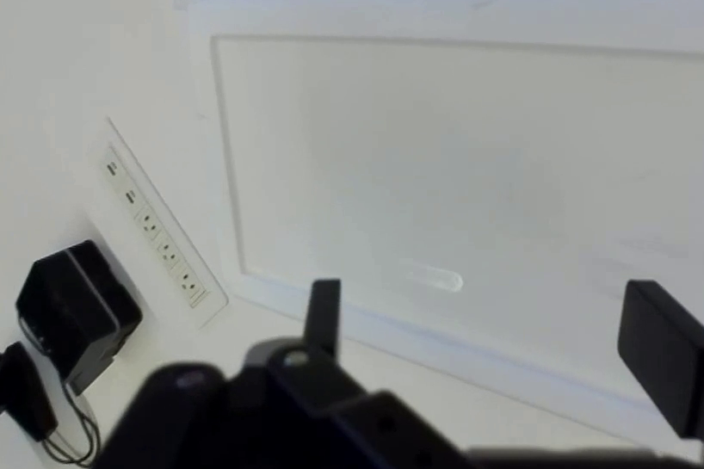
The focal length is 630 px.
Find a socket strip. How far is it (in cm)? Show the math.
Pixel: (122, 174)
Edge pixels: (105, 147), (215, 314)
Size in the image = sqrt((215 - 105)^2 + (314 - 147)^2) = 200 px
Real size ≈ 22.1 cm
Depth = focal length * real size / size in the image = 630 * 22.1 / 200 = 69.6 cm
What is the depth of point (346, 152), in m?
0.353
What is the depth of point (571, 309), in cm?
30.6
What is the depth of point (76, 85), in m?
0.691
